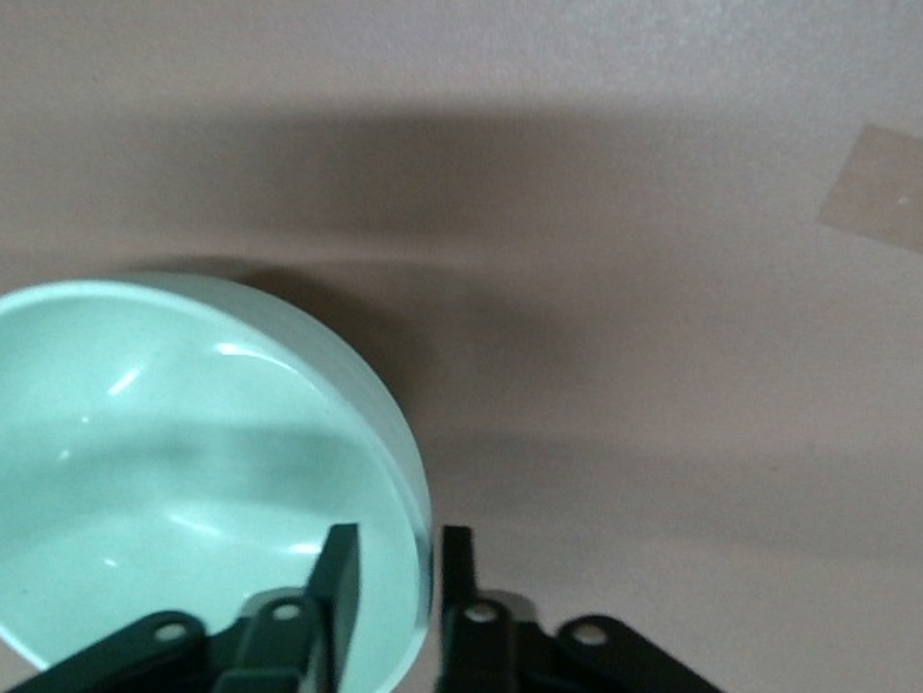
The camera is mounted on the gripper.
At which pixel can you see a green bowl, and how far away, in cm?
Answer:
(142, 462), 20 cm
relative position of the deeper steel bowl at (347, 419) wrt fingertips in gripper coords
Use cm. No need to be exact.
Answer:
Deeper steel bowl not visible
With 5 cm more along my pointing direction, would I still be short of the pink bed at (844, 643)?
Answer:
Pink bed not found
